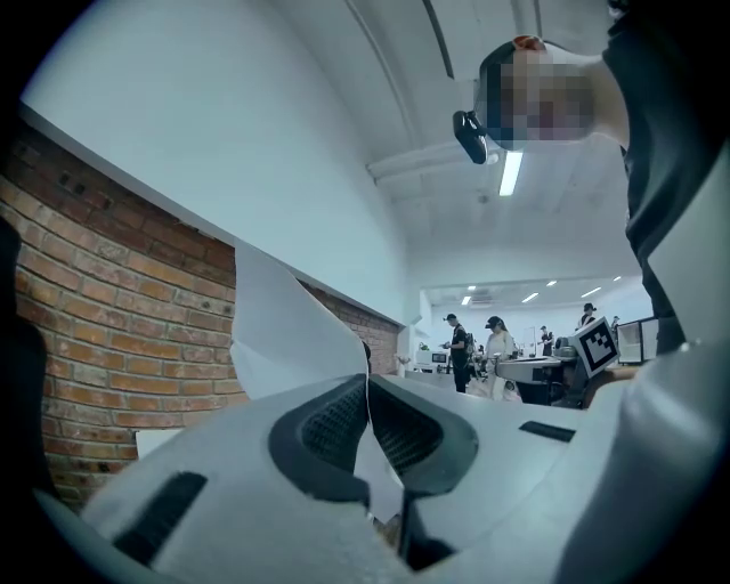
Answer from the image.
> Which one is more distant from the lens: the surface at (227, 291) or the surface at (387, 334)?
The surface at (387, 334).
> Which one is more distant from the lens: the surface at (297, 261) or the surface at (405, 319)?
The surface at (405, 319).
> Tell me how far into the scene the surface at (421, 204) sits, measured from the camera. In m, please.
2.42 m.
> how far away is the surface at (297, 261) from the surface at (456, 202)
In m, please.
2.64 m.
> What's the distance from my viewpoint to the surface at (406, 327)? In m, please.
2.78 m.
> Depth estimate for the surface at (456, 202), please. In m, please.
2.31 m.
